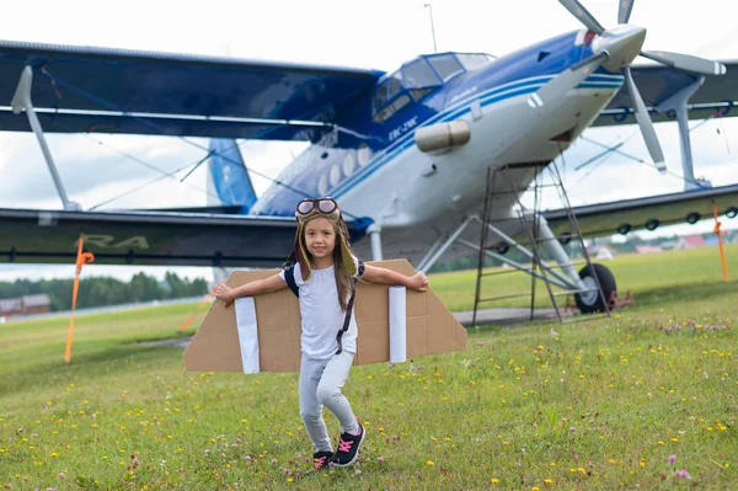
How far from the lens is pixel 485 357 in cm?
659

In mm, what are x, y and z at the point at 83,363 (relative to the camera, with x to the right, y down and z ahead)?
(-4787, 1977, 12164)

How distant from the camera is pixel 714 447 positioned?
3.38m

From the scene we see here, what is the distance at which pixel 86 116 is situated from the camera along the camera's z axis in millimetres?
12406

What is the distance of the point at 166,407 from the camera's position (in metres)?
6.10

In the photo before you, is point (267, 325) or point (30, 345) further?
point (30, 345)

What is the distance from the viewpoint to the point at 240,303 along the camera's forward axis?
402 centimetres

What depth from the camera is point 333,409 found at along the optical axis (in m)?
3.60

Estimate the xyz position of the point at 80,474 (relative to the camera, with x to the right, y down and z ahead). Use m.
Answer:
(-1.62, 1.29, 4.09)

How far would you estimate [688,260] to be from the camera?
42.5 meters

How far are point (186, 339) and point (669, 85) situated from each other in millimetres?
11949

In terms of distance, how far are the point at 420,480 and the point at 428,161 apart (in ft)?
24.0

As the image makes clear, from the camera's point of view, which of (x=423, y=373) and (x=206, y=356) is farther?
(x=423, y=373)

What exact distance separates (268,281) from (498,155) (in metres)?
6.38

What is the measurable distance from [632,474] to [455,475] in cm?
78

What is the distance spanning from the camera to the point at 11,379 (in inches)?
426

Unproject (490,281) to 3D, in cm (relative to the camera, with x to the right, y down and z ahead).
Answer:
(649, 191, 3891)

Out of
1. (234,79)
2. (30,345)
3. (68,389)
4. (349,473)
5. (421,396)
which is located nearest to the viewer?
(349,473)

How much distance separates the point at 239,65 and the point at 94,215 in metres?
3.11

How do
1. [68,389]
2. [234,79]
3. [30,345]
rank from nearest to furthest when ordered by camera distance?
[68,389] < [234,79] < [30,345]

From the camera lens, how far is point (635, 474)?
123 inches

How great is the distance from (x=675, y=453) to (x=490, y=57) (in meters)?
8.39

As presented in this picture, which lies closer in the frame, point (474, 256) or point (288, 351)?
point (288, 351)
